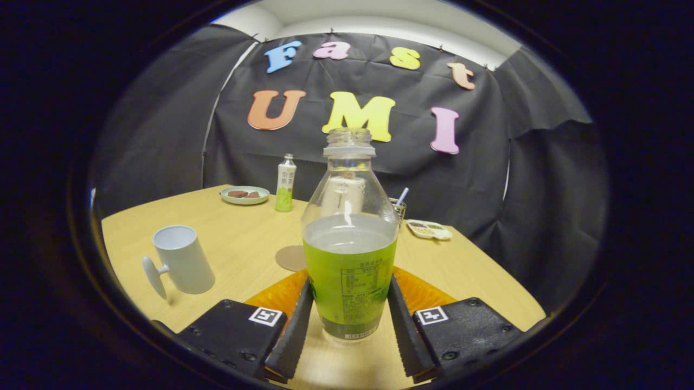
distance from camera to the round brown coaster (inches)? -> 12.6
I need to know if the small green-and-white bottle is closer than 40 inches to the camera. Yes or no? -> Yes.
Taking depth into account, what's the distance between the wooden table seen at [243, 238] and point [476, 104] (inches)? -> 49.2
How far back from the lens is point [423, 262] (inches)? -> 14.6
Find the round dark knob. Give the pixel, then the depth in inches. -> Not in the image.
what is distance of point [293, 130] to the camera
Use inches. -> 30.6
